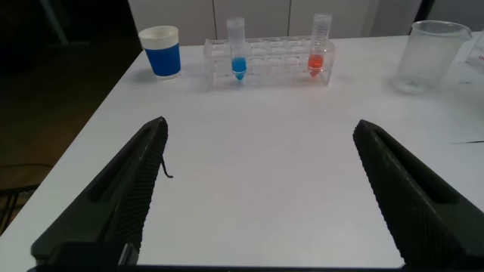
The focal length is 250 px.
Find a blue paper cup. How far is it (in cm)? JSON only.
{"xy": [159, 37], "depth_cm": 45.5}
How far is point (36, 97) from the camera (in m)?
2.06
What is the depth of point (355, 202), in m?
0.28
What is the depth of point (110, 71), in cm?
235.9
